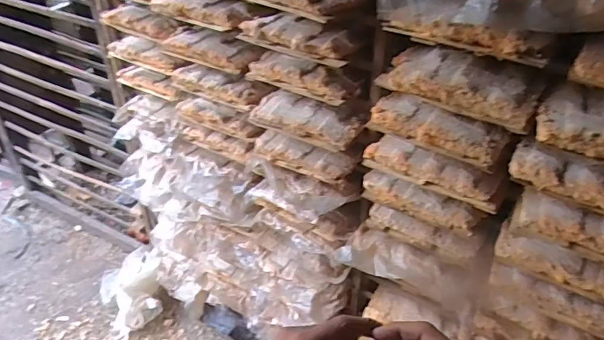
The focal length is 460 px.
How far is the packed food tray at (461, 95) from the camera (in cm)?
74.3
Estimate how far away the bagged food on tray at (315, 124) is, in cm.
94.5
